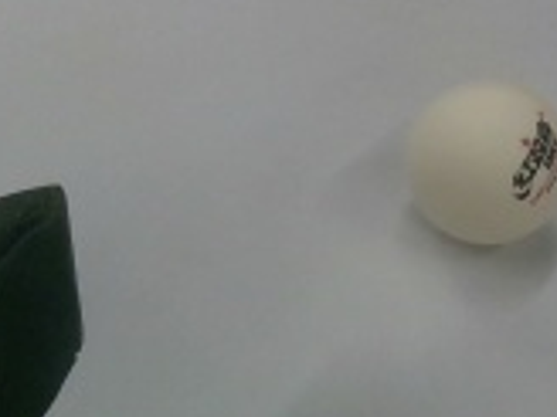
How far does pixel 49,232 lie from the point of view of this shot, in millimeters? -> 77 mm
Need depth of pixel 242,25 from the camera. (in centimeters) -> 25.5 cm
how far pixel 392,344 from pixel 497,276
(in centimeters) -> 3.4 cm
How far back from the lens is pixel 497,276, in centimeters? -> 17.8 cm
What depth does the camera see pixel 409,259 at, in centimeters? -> 18.1 cm
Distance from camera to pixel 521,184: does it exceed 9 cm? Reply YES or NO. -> YES
